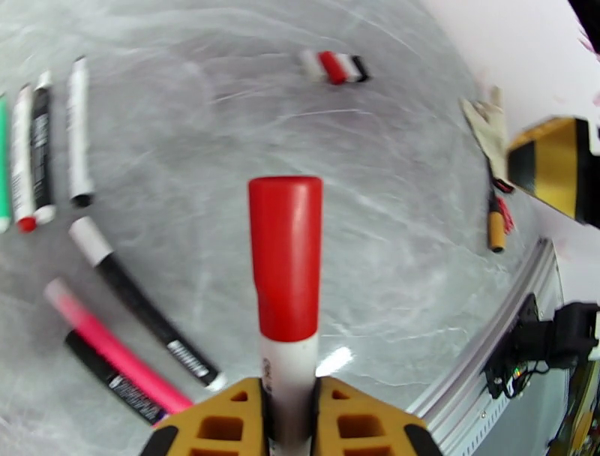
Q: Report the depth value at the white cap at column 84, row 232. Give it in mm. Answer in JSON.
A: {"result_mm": 167}
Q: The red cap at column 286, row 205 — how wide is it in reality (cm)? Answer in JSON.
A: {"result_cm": 1.5}
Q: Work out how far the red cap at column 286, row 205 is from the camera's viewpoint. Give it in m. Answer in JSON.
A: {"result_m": 0.064}
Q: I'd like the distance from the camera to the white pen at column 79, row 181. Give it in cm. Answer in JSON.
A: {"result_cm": 17.0}
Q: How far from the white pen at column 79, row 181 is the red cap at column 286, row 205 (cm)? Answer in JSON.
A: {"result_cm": 17.9}
